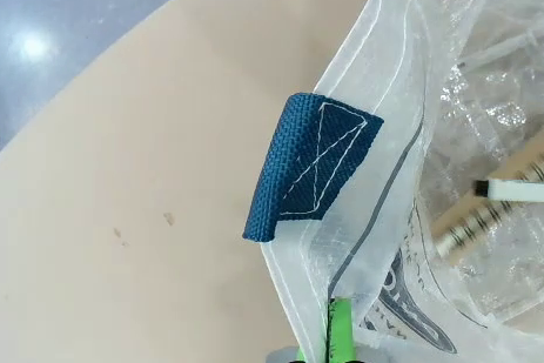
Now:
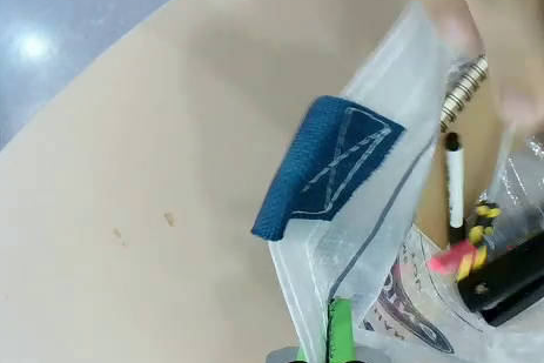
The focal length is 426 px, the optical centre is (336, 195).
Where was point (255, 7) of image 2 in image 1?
[255, 6]
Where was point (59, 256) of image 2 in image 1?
[59, 257]
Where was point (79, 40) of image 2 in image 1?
[79, 40]
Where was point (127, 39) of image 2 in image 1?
[127, 38]
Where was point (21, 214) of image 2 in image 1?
[21, 214]
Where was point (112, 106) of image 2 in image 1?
[112, 105]
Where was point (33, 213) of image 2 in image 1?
[33, 213]
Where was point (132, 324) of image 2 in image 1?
[132, 325]
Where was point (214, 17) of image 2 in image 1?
[214, 16]
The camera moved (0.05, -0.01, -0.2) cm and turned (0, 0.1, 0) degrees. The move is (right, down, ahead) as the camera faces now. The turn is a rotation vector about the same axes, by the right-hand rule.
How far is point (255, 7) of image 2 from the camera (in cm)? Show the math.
In image 1: (255, 6)
Lens distortion: too large to triangulate
Depth by eye ~ 37.8 cm
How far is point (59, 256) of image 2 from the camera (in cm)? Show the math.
In image 1: (59, 257)
Lens distortion: too large to triangulate
Depth by eye ~ 37.9 cm
